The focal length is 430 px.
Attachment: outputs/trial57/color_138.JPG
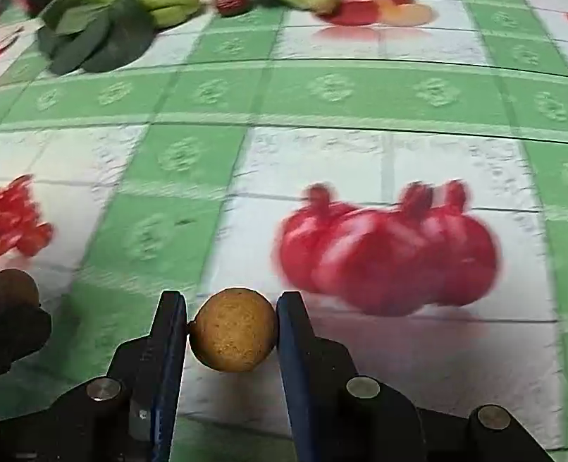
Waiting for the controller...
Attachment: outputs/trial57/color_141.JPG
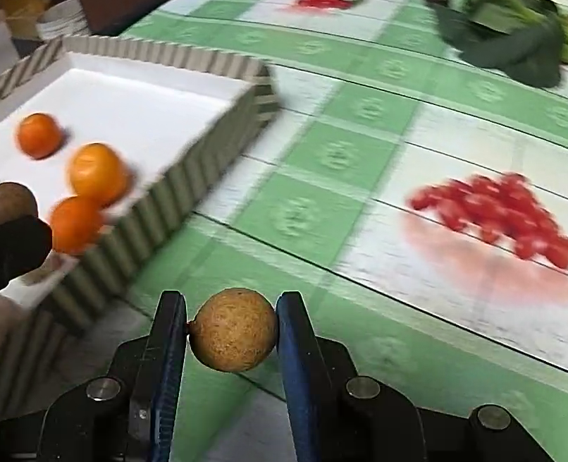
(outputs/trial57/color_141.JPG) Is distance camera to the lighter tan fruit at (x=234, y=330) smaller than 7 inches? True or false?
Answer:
true
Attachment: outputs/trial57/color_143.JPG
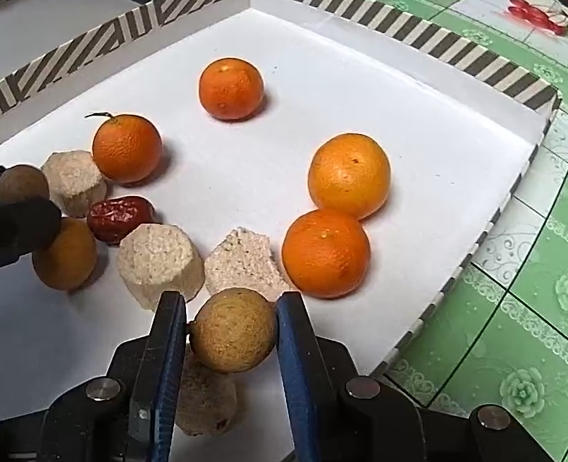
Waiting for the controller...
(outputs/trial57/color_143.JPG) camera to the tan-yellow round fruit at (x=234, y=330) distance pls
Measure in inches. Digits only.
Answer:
4
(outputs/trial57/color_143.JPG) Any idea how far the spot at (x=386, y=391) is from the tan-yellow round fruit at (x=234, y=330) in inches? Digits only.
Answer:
2
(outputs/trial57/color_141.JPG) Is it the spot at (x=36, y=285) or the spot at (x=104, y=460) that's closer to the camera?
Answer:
spot at (x=104, y=460)
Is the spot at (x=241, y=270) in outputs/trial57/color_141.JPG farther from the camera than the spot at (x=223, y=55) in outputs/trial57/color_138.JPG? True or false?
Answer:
false
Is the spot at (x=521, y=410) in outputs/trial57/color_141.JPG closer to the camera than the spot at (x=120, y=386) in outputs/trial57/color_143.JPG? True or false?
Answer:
false
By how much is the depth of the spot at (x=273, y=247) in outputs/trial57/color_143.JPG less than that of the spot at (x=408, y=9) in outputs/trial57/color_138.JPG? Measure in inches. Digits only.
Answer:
4
